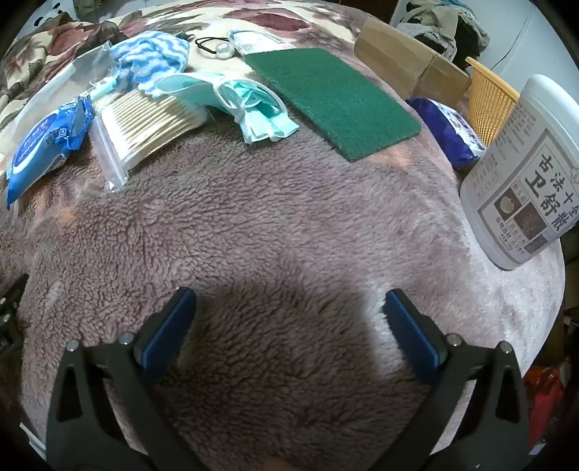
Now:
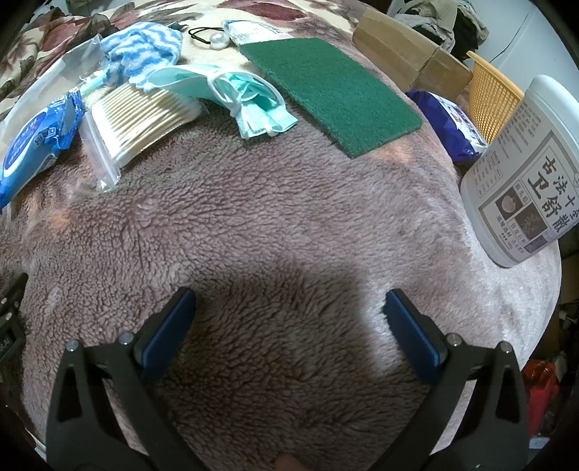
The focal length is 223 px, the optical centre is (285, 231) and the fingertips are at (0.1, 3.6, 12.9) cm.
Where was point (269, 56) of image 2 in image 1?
[273, 65]
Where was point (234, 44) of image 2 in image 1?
[239, 54]
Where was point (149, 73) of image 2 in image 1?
[157, 80]
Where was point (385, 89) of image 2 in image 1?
[385, 97]
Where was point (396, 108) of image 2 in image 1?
[395, 114]
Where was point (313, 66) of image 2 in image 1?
[314, 75]
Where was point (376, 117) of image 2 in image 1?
[375, 123]
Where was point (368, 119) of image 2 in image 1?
[367, 125]
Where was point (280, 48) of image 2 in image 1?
[283, 57]
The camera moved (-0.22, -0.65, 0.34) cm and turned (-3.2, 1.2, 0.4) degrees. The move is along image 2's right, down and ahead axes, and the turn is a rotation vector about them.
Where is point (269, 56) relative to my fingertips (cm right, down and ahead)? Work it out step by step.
In image 1: (273, 65)
Lens distortion: too large to triangulate
Depth ≈ 14.3 cm
Right of the camera ≈ -1.3 cm
Down from the camera ≈ -14.5 cm
From the fingertips = (right, down, depth) - fingertips = (-1.3, -14.5, 14.3) - (0.1, 3.6, 12.9) = (-1.4, -18.1, 1.4) cm
Between the fingers? no
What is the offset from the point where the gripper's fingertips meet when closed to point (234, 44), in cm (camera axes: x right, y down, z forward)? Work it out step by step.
In image 1: (239, 54)
Lens distortion: too large to triangulate
Depth ≈ 18.0 cm
Right of the camera ≈ -5.8 cm
Down from the camera ≈ -21.0 cm
From the fingertips = (right, down, depth) - fingertips = (-5.8, -21.0, 18.0) - (0.1, 3.6, 12.9) = (-5.9, -24.6, 5.1) cm
Between the fingers? no
